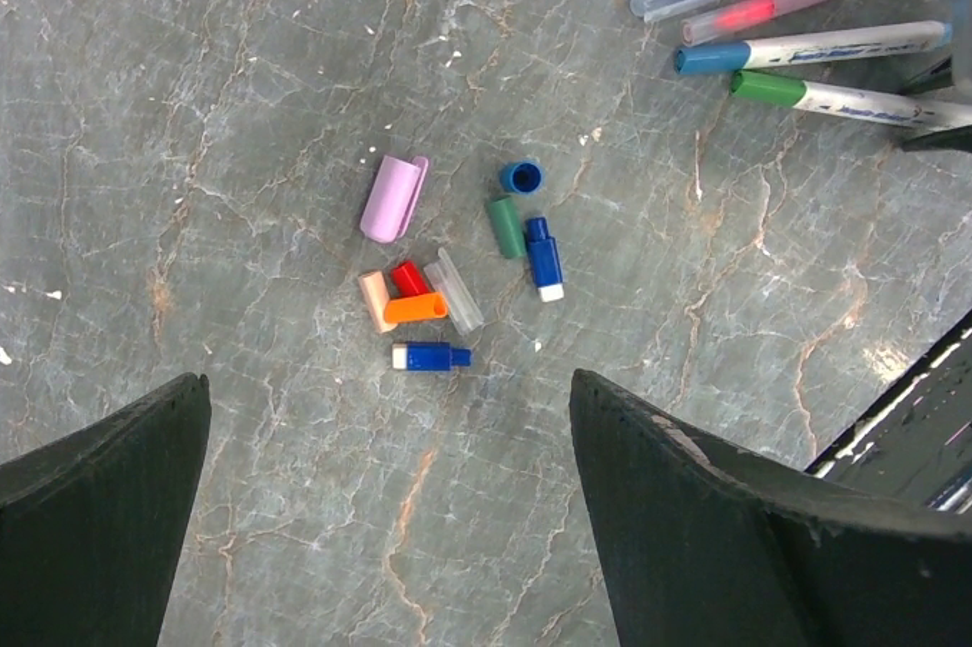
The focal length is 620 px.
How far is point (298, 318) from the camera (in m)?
0.326
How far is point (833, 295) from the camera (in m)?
0.316
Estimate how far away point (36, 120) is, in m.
0.310
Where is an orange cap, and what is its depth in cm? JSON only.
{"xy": [412, 309], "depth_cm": 30.5}
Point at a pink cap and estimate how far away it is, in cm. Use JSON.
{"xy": [400, 175], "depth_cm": 29.0}
